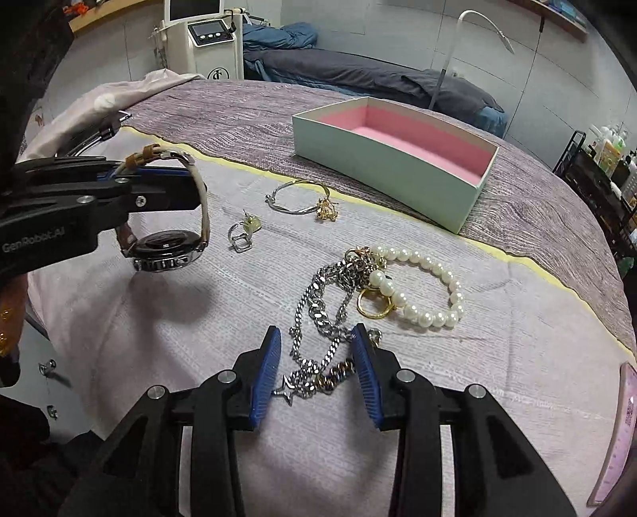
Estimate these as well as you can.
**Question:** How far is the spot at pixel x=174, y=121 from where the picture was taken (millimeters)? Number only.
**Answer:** 342

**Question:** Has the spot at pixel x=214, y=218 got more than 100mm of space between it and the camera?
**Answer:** Yes

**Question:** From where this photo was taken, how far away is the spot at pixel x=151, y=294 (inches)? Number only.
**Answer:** 5.5

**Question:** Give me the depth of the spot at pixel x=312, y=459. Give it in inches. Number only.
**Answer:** 3.4

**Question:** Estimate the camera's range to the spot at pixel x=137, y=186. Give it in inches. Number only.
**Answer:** 3.2

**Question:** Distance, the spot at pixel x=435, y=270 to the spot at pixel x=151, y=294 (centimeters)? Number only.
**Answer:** 19.5

